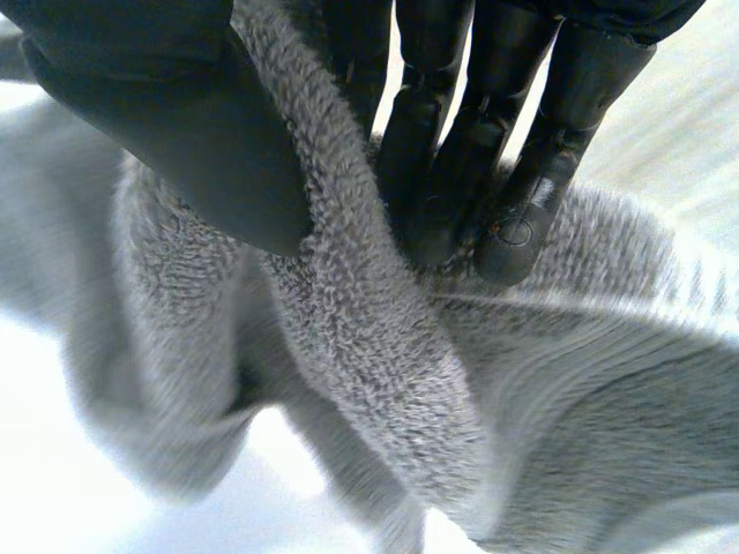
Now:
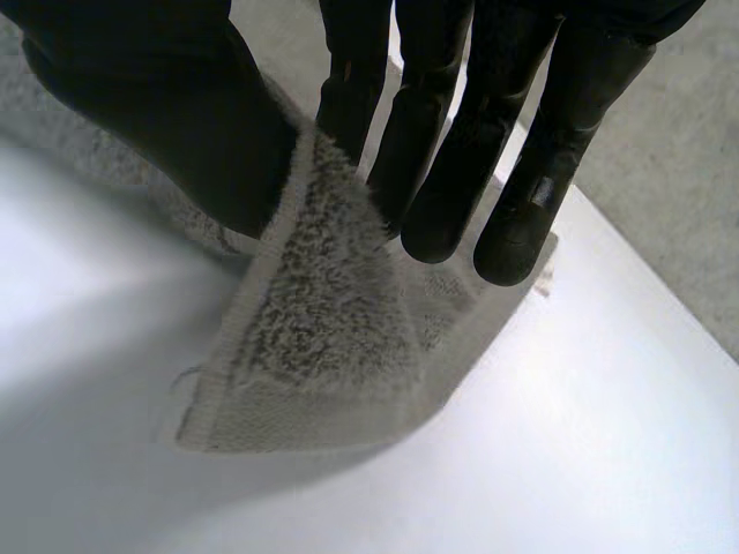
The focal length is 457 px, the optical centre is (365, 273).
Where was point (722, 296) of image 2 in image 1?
out of view
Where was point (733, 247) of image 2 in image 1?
out of view
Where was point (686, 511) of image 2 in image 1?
out of view
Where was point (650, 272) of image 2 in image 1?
out of view
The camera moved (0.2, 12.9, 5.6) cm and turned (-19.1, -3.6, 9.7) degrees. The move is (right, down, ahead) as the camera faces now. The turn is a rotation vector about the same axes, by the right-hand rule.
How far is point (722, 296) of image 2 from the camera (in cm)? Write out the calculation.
Same point in image 1: out of view, so can't triangulate
Depth ≈ 54.2 cm
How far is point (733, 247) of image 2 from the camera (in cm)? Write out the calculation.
Same point in image 1: out of view, so can't triangulate
Depth ≈ 52.2 cm
